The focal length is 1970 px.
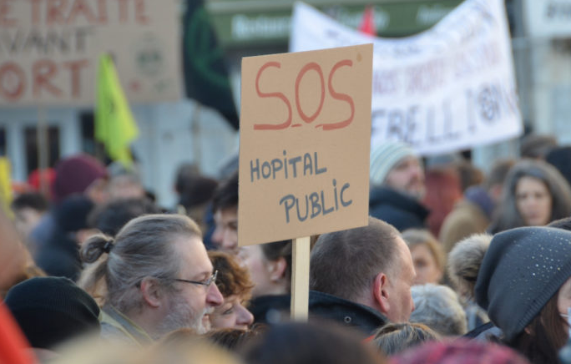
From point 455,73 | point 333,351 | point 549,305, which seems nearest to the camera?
point 333,351

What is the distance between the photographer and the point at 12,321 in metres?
5.31

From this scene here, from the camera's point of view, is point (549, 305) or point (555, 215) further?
point (555, 215)

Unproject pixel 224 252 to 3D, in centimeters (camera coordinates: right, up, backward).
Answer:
(-24, -27, -765)

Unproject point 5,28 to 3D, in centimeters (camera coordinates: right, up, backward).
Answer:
(-249, 136, -1757)

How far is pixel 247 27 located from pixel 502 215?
1637 centimetres

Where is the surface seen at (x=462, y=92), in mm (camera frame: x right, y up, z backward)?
(1375, 696, -15239)

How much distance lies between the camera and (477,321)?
29.0 ft

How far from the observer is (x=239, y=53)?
28161 mm

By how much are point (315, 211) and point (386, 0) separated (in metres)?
20.5

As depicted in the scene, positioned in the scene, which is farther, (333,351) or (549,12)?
(549,12)

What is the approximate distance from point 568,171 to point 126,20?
19.8 feet

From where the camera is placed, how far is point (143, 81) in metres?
18.3

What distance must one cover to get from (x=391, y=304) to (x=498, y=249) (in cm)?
50

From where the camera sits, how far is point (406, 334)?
5.31 meters

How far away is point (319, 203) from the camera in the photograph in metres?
6.35

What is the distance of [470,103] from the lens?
49.7ft

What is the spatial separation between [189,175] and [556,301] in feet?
32.4

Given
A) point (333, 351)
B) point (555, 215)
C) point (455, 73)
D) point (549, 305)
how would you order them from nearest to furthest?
point (333, 351), point (549, 305), point (555, 215), point (455, 73)

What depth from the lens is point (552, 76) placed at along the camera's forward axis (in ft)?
84.1

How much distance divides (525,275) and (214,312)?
1824mm

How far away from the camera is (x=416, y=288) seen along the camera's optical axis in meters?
7.67

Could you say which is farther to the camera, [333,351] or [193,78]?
[193,78]
